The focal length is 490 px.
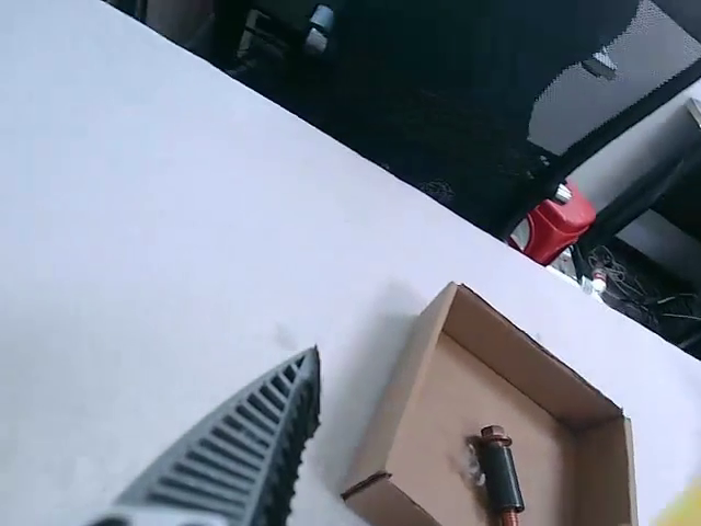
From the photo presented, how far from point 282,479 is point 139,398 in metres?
0.173

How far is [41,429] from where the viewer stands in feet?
0.692

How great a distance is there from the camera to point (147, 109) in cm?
36.3

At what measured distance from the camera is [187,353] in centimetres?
26.2

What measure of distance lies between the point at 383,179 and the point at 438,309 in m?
0.169

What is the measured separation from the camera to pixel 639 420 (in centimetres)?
41.1

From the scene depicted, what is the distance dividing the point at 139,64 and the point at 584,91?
1.856 ft

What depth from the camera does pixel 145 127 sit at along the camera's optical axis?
350 mm

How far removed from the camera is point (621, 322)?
487 mm

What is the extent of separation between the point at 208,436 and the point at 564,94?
72.3cm

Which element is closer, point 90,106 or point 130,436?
point 130,436

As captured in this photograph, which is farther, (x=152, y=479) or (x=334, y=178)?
(x=334, y=178)

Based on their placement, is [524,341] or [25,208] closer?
[25,208]

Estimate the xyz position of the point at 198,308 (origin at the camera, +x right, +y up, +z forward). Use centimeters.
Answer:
(-8.7, -2.5, 28.2)

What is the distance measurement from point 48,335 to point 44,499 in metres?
0.075

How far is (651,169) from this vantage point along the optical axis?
176.8cm

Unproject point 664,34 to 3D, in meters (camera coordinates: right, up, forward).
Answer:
(0.378, 0.278, 0.595)

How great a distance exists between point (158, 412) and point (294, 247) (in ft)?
0.481

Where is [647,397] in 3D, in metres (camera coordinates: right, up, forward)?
(0.259, -0.115, 0.433)

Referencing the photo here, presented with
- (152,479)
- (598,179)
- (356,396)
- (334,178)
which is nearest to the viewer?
(152,479)

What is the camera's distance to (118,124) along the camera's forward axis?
13.41 inches

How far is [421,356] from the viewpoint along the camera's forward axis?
294 millimetres

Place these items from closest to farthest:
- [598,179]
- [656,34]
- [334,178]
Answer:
[334,178], [656,34], [598,179]
